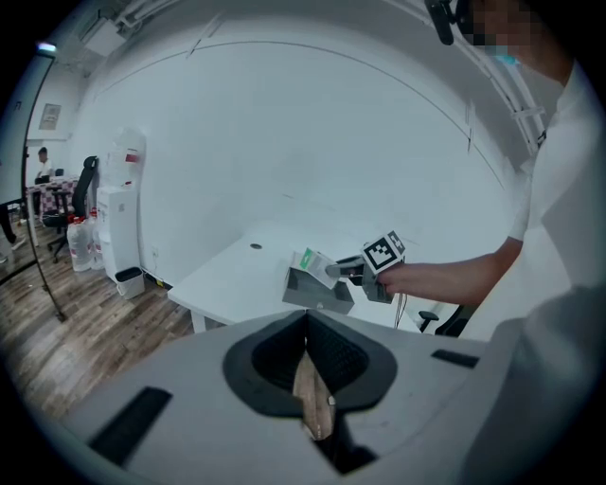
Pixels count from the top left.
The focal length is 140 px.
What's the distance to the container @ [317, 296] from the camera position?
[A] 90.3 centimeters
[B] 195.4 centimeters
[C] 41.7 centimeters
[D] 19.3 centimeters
[C] 41.7 centimeters
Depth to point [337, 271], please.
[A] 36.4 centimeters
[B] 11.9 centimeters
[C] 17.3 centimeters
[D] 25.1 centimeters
[A] 36.4 centimeters
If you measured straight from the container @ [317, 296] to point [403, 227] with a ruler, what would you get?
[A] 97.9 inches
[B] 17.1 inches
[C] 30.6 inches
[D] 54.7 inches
[C] 30.6 inches
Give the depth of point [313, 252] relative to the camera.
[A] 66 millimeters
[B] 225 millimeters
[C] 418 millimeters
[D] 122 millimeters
[C] 418 millimeters
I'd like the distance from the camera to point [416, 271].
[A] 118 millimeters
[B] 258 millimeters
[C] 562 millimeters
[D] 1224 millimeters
[B] 258 millimeters
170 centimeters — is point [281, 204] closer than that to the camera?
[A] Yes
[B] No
[A] Yes
